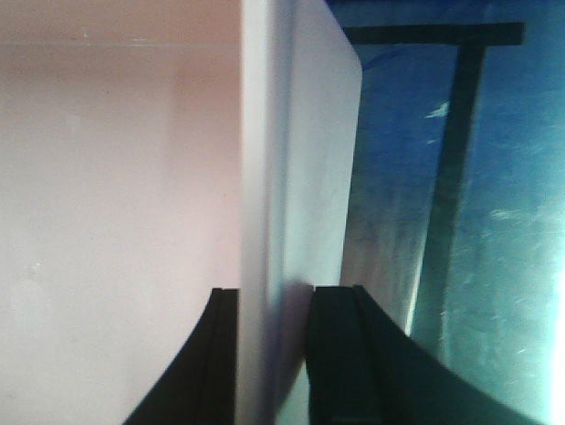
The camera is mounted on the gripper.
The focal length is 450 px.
depth of point (547, 130)
Answer in inches.
8.7 inches
Point (125, 90) vs point (383, 409), which is nearer the lens?
Point (383, 409)
In the actual world, point (125, 90) is how far from point (554, 97)? Answer in inches.
8.0 inches
Estimate the camera's range to point (554, 97). Answer in inches.
8.7 inches
How far does point (120, 100) lie from the point of view of this shot? Answer in inches.
7.7 inches
depth of point (23, 388)
Answer in inches.
8.9 inches
What is the depth value of point (350, 351)? Answer in inches.
3.3 inches
How far is point (120, 100) to point (350, 351)? Answer in inches.
6.2 inches
